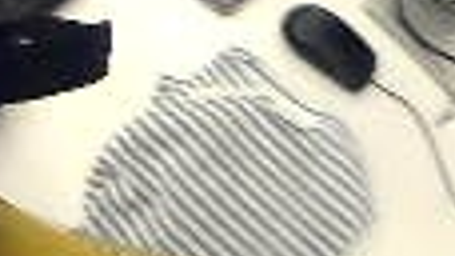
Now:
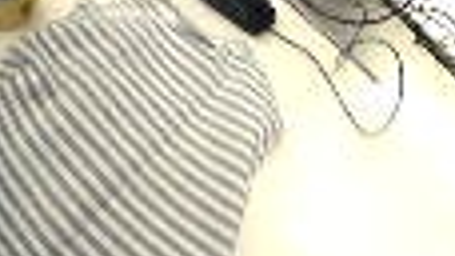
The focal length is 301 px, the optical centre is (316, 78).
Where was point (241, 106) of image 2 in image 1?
[336, 205]
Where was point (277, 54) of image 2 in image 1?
[377, 112]
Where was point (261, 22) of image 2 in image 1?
[360, 75]
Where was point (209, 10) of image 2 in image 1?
[302, 59]
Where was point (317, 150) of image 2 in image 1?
[408, 225]
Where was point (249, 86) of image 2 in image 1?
[344, 181]
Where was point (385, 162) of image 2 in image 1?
out of view
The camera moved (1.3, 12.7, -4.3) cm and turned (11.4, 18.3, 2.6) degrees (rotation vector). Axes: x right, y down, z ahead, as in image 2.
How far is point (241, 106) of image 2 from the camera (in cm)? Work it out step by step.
In image 1: (336, 205)
Lens distortion: too large to triangulate
Estimated depth ≈ 25.6 cm
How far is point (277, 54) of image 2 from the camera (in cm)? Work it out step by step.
In image 1: (377, 112)
Lens distortion: small
Corrected for the turn = (377, 112) rotated by (-11.4, -18.3, -2.6) degrees = (283, 174)
Parallax in y = 174 - 54 = 120 px
Pixels from centre = 174 - 78 = 96 px
Depth = (focal length × move down - pixels from centre × move ahead) / parallax = (301 × 12.7 - 96 × (-4.3)) / 120 = (3822.7 - (-412.8)) / 120 = 4235.5 / 120 = 35.3 cm
